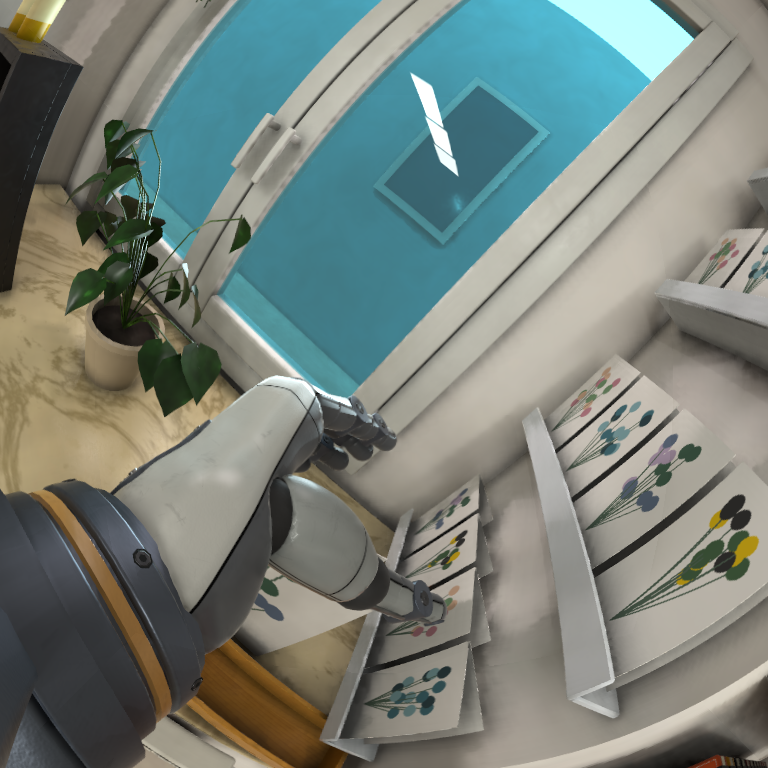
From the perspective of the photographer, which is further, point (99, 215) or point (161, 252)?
point (161, 252)

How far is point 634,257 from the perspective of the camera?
518mm

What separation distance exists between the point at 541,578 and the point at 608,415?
0.230 m

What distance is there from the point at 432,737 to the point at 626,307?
0.702 meters

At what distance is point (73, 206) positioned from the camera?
71.5 centimetres

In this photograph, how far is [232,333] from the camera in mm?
720

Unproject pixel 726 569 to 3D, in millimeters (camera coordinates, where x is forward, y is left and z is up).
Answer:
(152, -237, -128)

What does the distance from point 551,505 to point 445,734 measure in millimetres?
282

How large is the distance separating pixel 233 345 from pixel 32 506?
739 mm

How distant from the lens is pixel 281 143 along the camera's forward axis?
524 mm

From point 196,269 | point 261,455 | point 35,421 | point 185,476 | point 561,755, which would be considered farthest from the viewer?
point 196,269

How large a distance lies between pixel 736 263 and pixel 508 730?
64.5cm

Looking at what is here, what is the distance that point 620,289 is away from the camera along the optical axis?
543 mm

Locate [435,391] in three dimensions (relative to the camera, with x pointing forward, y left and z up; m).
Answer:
(0.665, -0.094, -0.014)

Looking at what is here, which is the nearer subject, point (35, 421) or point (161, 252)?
point (35, 421)

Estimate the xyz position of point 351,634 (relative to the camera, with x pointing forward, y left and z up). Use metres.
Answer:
(0.516, 0.054, -0.419)

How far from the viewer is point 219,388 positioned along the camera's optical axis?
2.391ft

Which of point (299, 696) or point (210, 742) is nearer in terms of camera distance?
point (299, 696)

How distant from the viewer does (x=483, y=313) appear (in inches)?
23.61

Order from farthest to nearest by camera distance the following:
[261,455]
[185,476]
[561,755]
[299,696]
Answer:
[299,696]
[561,755]
[261,455]
[185,476]

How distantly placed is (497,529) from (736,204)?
78.1cm

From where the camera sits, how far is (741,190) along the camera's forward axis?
1.307 feet

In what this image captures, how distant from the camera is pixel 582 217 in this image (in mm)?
504
